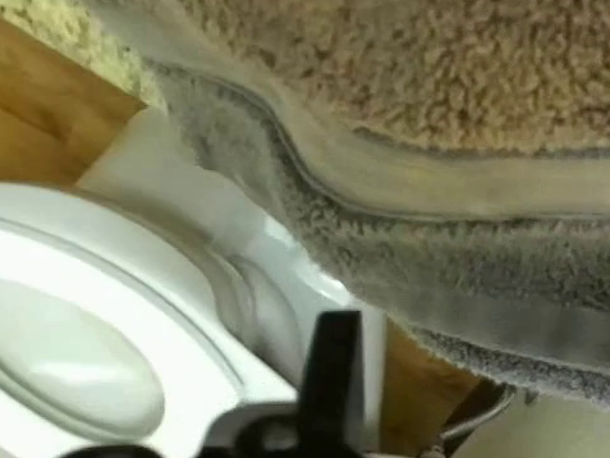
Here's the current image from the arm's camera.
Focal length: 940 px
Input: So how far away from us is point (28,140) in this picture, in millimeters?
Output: 1519 millimeters
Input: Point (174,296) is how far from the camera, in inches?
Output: 40 inches
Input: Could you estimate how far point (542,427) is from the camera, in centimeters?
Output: 117 centimeters
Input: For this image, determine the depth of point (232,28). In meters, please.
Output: 0.18 meters
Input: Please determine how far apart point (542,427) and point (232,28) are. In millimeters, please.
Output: 1078 millimeters
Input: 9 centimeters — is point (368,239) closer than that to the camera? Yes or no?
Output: no
